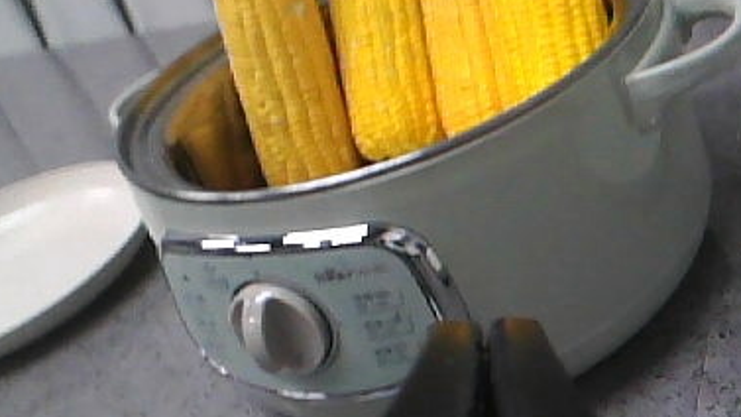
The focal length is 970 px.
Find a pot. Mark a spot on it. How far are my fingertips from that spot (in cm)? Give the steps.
Where the fingertips would meet: pixel (483, 393), depth ≈ 12.0 cm
Pot: pixel (561, 213), depth ≈ 34.3 cm
Ahead = object depth − fingertip depth = 34.3 − 12.0 = 22.3 cm
Right of the fingertips ≈ 2.7 cm
Down from the fingertips ≈ -0.8 cm
Total distance = √(ahead² + right² + down²) = √(22.3² + 2.7² + (-0.8)²) = 22.5 cm
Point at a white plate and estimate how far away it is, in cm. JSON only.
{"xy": [6, 266], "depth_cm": 63.8}
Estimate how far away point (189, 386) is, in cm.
48.1
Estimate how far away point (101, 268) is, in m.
0.55
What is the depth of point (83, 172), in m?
0.68
